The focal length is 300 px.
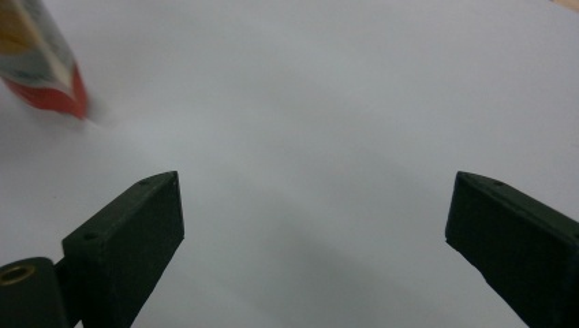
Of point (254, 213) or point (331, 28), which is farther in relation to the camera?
point (331, 28)

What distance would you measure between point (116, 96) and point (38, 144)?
4.4 centimetres

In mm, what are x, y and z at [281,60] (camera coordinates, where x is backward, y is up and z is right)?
(-203, 70, -5)

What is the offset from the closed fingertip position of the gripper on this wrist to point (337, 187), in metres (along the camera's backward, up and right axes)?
(-0.049, -0.007, 0.018)

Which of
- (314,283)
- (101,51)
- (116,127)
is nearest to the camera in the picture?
(314,283)

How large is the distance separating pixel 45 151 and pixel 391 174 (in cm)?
18.1

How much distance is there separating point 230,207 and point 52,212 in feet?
0.257

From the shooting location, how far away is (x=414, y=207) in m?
0.163

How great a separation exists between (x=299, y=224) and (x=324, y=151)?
4.7 cm

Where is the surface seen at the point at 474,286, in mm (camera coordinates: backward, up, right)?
(-147, -61, 92)

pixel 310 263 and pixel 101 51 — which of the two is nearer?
pixel 310 263

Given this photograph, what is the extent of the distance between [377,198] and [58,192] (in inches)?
6.21

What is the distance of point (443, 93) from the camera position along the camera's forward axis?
21.3cm

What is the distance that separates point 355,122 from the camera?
18.6 centimetres

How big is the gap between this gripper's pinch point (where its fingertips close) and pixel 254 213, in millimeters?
47

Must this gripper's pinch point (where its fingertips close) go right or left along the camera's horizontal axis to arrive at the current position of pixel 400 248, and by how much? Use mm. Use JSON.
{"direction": "right", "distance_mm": 48}

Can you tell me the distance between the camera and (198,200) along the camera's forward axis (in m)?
0.146

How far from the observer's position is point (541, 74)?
0.244 metres

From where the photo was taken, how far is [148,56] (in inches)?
7.32

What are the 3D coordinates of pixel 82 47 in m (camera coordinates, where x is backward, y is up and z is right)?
(-0.182, 0.072, -0.127)

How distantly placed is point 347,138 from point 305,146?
0.090 feet

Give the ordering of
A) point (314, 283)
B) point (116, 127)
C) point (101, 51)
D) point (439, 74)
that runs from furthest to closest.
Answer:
point (439, 74) → point (101, 51) → point (116, 127) → point (314, 283)

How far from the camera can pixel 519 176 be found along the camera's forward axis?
7.36 inches

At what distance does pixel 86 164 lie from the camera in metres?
0.146

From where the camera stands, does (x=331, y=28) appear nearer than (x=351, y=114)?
No

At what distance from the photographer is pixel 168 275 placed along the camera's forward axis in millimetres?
127

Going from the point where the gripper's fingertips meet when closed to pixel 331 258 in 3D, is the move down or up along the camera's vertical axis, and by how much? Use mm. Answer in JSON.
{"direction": "down", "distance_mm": 39}
